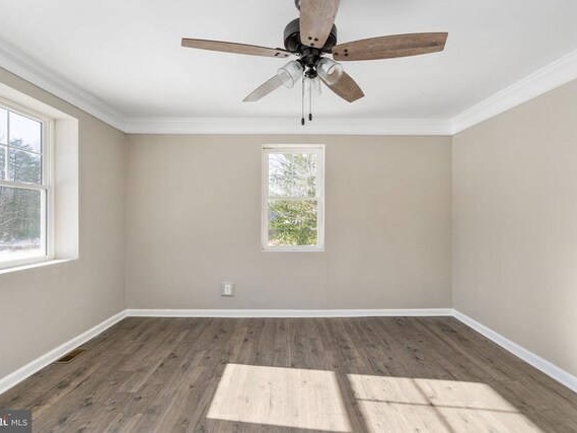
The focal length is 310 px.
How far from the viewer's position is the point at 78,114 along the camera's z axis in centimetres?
296

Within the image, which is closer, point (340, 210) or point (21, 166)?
point (21, 166)

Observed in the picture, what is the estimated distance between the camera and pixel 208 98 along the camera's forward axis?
3095mm

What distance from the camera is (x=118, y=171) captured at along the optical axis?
11.9ft

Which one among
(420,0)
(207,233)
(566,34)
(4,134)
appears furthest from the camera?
(207,233)

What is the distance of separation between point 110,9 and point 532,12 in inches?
94.9

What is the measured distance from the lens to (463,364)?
264 cm

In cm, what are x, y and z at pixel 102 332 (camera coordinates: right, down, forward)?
(-197, 122, 329)

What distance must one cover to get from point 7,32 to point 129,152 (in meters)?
1.85

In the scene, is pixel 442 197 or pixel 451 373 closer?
pixel 451 373

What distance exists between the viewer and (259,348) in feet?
9.60

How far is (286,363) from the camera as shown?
2631 millimetres

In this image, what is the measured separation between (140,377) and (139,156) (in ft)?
8.24

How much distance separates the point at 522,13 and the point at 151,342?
12.5 ft

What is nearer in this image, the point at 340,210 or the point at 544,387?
the point at 544,387

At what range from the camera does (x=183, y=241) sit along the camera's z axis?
3.80 metres

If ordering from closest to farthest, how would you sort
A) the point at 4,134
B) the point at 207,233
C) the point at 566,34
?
1. the point at 566,34
2. the point at 4,134
3. the point at 207,233

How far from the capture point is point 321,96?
303 centimetres

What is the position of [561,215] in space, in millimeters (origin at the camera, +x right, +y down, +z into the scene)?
(2082, -8, 2403)

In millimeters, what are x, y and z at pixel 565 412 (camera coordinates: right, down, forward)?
(1779, 1258, 2024)

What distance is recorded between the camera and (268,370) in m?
2.51

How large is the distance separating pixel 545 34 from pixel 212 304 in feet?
12.6

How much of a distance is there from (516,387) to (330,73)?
2.55 m
